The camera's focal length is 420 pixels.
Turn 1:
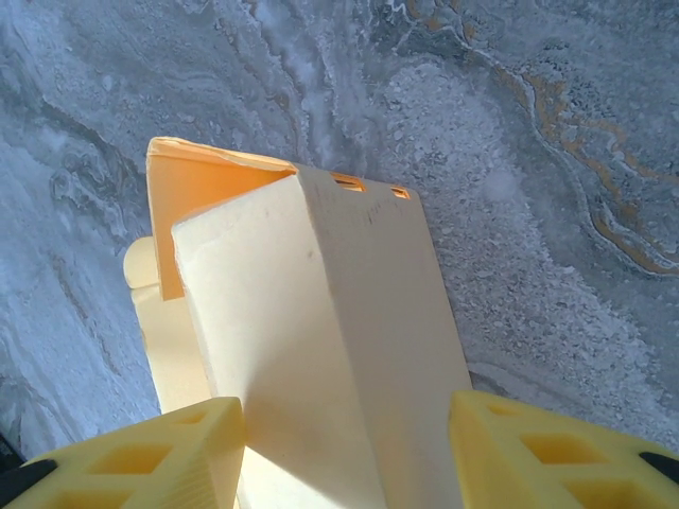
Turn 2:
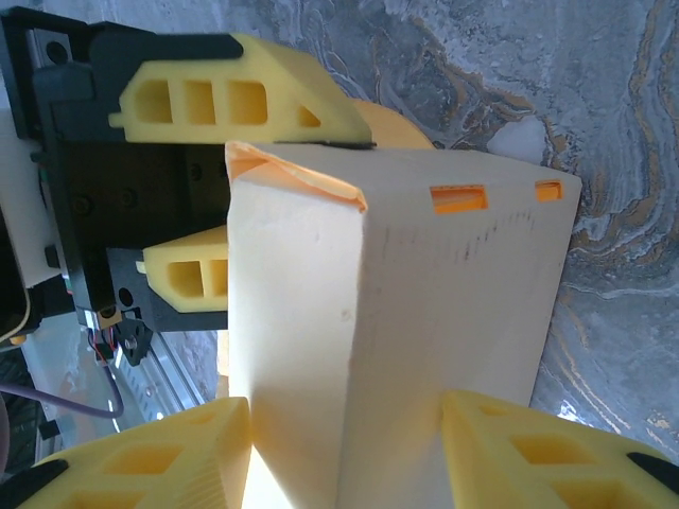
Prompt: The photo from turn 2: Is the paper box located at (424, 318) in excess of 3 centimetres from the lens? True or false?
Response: True

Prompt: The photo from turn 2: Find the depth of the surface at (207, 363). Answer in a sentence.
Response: The depth is 31.7 centimetres.

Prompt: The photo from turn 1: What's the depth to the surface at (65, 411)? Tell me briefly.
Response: 35.0 centimetres, roughly.

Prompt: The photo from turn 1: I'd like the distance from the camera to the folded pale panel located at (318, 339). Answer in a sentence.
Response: That's 8.3 centimetres.

